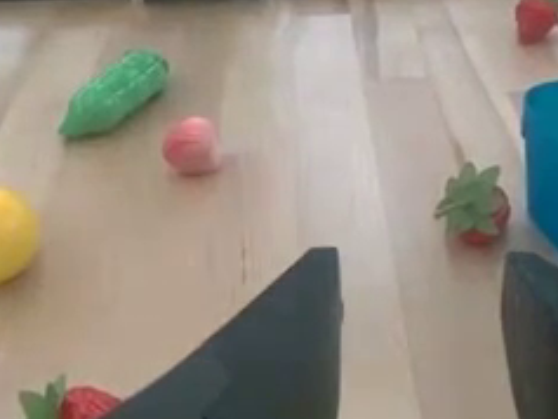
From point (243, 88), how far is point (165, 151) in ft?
0.343

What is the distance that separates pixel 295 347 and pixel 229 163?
38.6cm

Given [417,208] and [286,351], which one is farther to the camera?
[417,208]

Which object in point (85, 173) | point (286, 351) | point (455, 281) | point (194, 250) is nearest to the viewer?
point (286, 351)

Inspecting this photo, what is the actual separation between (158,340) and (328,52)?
280 millimetres

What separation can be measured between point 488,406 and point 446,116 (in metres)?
0.220

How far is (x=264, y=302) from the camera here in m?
0.087

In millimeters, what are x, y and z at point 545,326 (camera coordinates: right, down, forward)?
(31, 14, 88)

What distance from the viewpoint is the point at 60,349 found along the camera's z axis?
0.356 metres

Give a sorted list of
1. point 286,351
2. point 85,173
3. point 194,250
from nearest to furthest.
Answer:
point 286,351 < point 194,250 < point 85,173

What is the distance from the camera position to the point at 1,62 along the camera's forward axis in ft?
1.902

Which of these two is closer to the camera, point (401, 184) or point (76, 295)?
point (76, 295)

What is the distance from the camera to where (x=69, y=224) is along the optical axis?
0.424 meters

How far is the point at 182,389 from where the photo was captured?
68 mm

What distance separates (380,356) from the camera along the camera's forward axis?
33.9 centimetres

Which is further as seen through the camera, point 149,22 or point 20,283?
point 149,22

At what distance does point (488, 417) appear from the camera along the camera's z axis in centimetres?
30.9

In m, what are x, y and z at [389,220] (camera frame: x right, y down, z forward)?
(0.060, 0.005, 0.408)

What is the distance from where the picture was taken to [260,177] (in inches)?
17.57

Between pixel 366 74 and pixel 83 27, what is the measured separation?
0.781 ft

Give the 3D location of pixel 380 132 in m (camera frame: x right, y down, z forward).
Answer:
(0.064, -0.048, 0.472)

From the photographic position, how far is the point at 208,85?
531mm

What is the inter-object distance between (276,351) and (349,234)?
33.0cm
